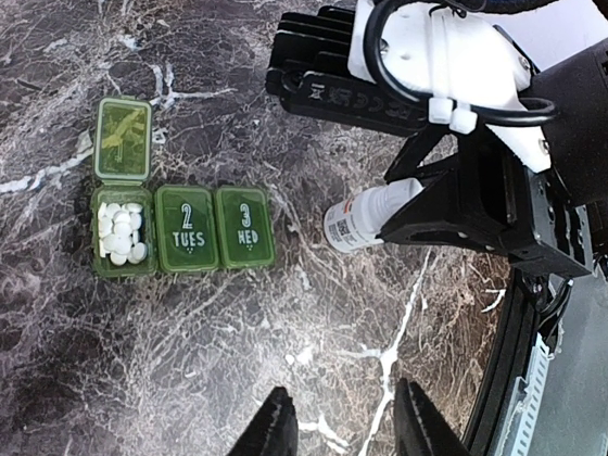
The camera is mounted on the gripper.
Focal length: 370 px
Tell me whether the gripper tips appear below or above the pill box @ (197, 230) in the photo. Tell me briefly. The gripper tips appear below the pill box @ (197, 230) in the photo.
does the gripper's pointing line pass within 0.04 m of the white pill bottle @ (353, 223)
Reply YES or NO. YES.
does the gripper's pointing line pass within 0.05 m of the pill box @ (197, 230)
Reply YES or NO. NO.
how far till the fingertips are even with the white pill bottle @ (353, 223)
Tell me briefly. About 0.134 m.
